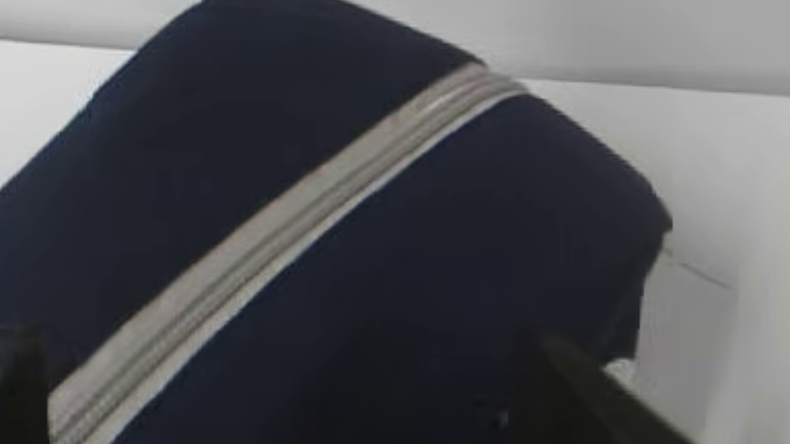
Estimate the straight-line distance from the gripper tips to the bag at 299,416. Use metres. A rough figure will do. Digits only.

0.05

